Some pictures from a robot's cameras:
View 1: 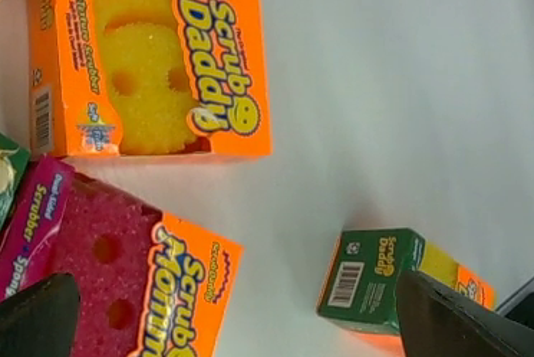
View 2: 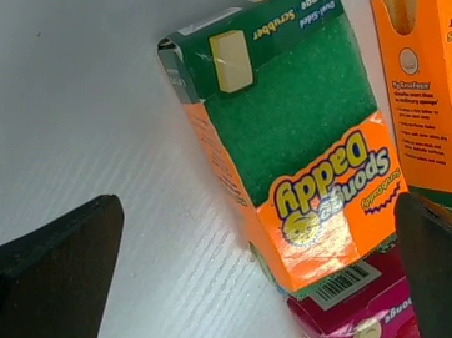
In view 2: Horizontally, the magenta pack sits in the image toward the right.
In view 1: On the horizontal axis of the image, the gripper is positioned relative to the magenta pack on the right.
